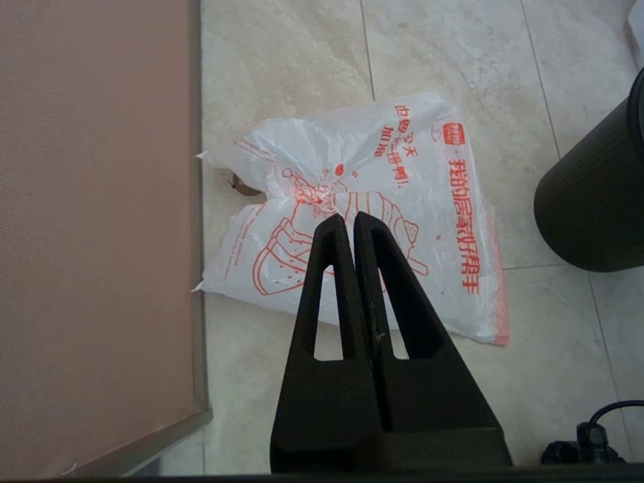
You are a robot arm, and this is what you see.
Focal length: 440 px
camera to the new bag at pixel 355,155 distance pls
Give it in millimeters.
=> Approximately 609mm
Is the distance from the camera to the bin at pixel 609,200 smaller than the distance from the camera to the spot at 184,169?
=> Yes
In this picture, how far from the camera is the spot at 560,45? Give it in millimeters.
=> Approximately 884mm
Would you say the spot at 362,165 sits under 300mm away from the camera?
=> No
